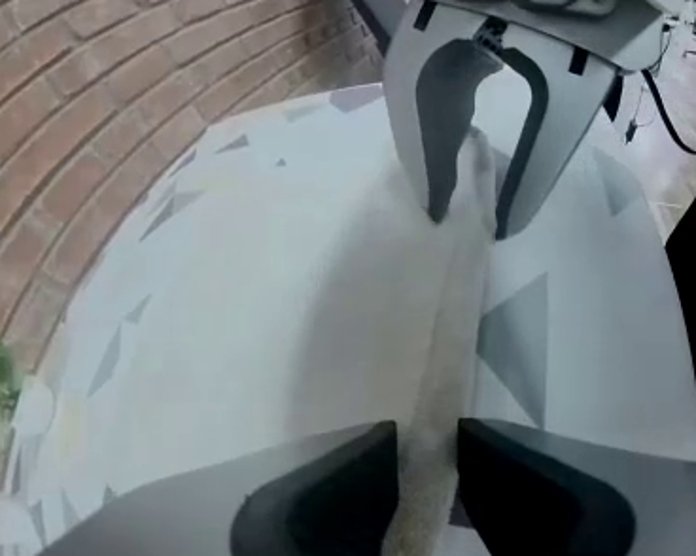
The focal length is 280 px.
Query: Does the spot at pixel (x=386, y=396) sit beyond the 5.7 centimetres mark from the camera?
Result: yes
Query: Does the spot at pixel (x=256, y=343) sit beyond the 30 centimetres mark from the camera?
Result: no
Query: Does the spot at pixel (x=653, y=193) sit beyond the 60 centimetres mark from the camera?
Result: yes
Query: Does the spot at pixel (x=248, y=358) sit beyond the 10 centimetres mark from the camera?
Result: yes
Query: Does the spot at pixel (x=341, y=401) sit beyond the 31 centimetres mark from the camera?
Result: no
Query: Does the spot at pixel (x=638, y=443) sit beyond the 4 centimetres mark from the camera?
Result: yes
